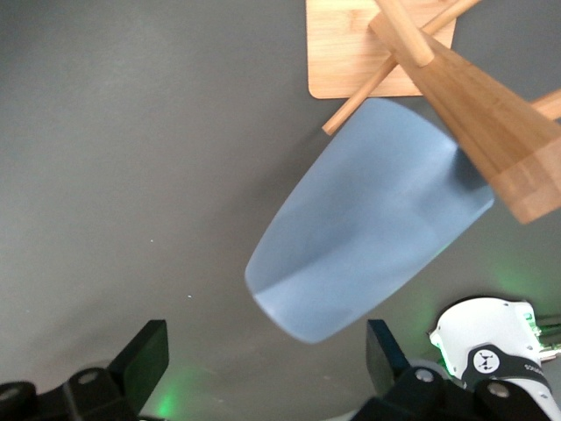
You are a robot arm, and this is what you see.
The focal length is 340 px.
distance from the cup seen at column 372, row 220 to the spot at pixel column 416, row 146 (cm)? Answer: Approx. 3.4 cm.
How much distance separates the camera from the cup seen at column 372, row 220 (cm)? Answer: Approx. 13.8 cm.
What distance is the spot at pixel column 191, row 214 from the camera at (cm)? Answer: Approx. 55.8 cm.
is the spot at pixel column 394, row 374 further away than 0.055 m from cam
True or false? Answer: True.
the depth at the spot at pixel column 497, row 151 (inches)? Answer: Approx. 4.4 in.
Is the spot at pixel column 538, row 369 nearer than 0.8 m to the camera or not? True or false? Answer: True.
